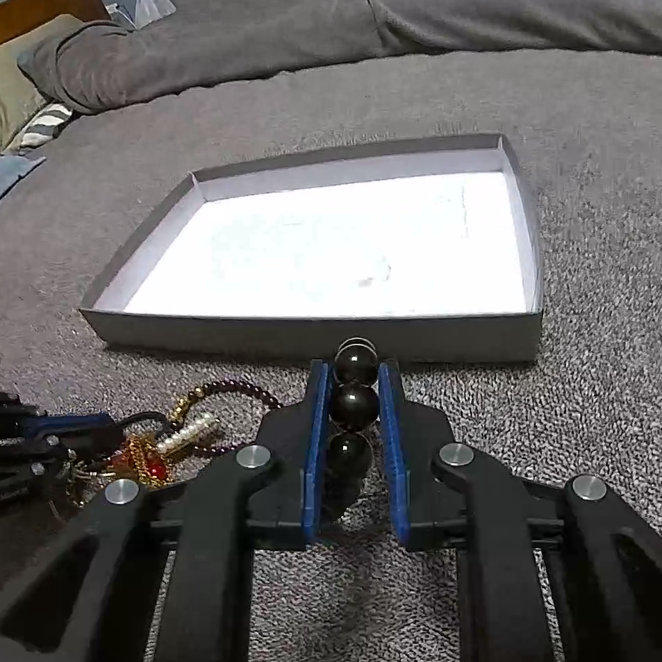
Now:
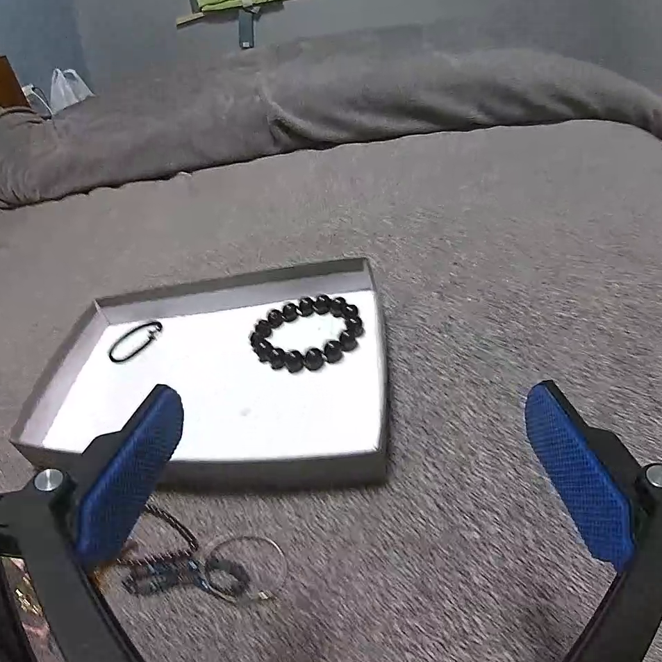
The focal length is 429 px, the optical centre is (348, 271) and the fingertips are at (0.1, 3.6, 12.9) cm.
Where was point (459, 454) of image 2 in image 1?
[613, 338]
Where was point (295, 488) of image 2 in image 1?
[426, 364]
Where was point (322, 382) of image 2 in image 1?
[457, 251]
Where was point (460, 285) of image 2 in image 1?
[596, 177]
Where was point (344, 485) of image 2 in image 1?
[485, 363]
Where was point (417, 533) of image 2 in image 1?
[573, 423]
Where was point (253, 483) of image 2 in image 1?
[376, 357]
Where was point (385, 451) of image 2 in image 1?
[538, 323]
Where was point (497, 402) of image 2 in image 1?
[648, 290]
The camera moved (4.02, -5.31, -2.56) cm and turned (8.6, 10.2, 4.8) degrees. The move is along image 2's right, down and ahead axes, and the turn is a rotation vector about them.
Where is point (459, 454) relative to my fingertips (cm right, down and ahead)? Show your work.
In image 1: (613, 338)
Lens distortion: too large to triangulate
Depth by eye: about 22.7 cm
Right of the camera: about 6.4 cm
Down from the camera: about 10.7 cm
Offset = (right, down, depth) - fingertips = (6.4, 10.7, 22.7) - (0.1, 3.6, 12.9) = (6.3, 7.1, 9.8) cm
Between the fingers? no
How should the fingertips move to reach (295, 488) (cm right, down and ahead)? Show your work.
In image 1: (426, 364)
Lens distortion: too large to triangulate
Depth by eye: about 23.1 cm
Right of the camera: about -3.2 cm
Down from the camera: about 13.0 cm
Offset = (right, down, depth) - fingertips = (-3.2, 13.0, 23.1) - (0.1, 3.6, 12.9) = (-3.3, 9.4, 10.2) cm
Between the fingers? no
